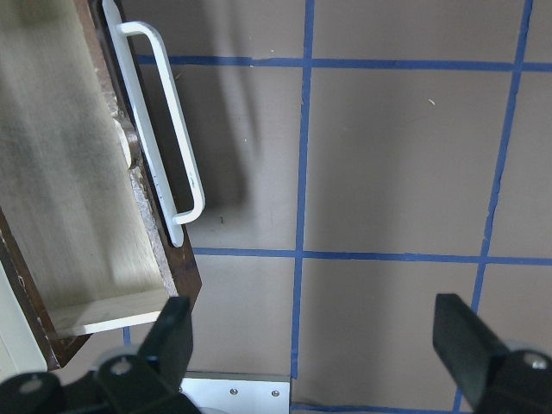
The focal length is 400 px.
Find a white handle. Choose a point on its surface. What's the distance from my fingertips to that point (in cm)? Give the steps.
Where the fingertips would meet: pixel (312, 303), depth ≈ 15.9 cm
White handle: pixel (119, 30), depth ≈ 32.0 cm
Forward = object depth − fingertip depth = 32.0 − 15.9 = 16.1 cm
Right of the fingertips ≈ -14.1 cm
Down from the fingertips ≈ -17.8 cm
Straight-line distance = √(forward² + right² + down²) = √(16.1² + (-14.1)² + (-17.8)²) = 27.8 cm
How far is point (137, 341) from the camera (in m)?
0.568
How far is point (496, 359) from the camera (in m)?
0.108
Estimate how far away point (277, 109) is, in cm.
48.0
